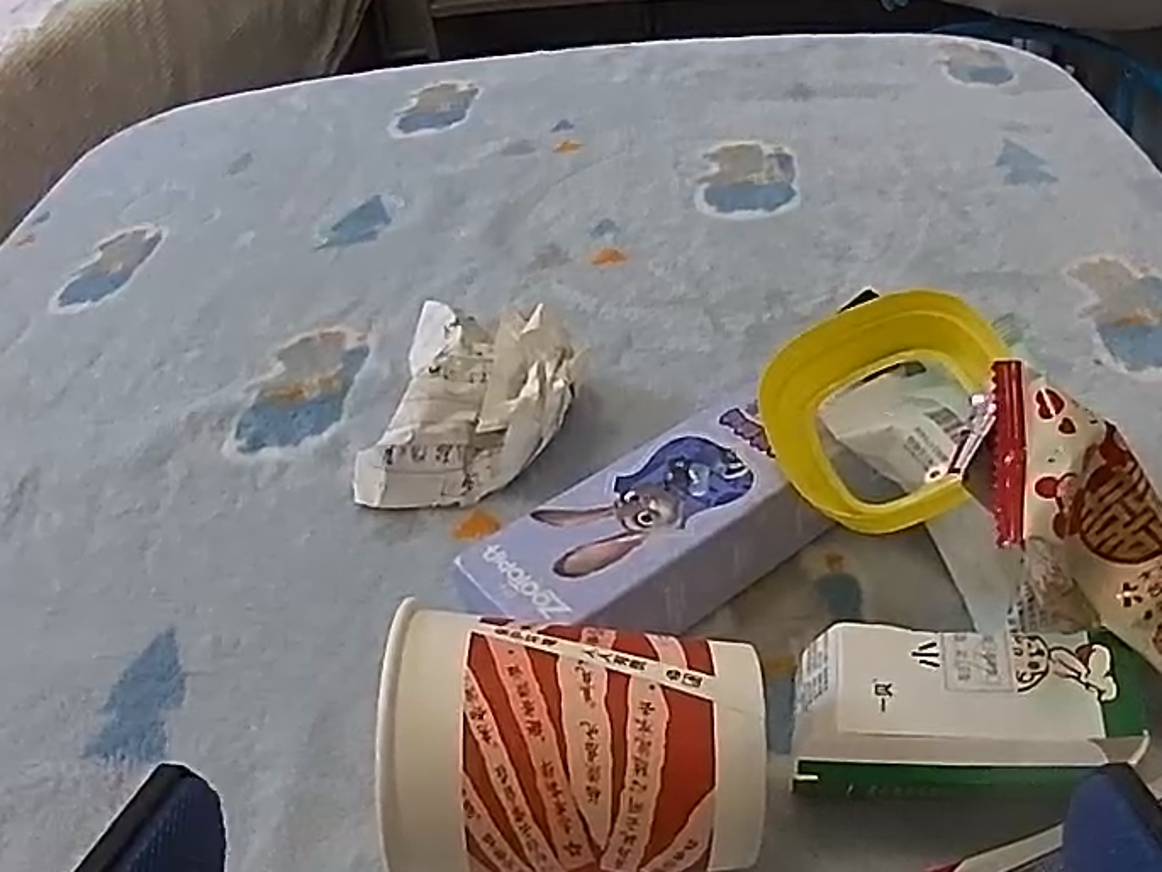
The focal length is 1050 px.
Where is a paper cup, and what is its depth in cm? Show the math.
Position in the image: (538, 760)
Edge pixels: (377, 750), (764, 750)
Apparent span = 764 - 377 = 387 px
Actual span ≈ 8.0 cm
Distance from the camera = focal length * actual span / apparent span = 1050 * 8.0 / 387 = 21.7 cm
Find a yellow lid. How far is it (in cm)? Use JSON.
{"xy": [915, 324], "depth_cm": 30.3}
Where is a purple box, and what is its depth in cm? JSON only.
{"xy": [681, 523], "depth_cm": 28.9}
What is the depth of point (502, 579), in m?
0.278
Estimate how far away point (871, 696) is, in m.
0.247
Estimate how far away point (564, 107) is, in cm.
59.5
